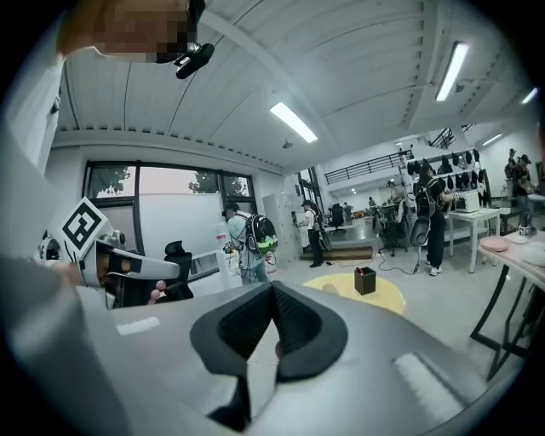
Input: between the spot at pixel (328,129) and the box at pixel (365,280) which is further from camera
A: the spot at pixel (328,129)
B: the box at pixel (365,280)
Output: A: the spot at pixel (328,129)
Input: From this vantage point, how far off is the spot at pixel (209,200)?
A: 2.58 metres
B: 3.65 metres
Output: A: 2.58 metres
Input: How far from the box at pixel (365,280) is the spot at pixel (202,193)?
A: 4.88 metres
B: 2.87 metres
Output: B: 2.87 metres
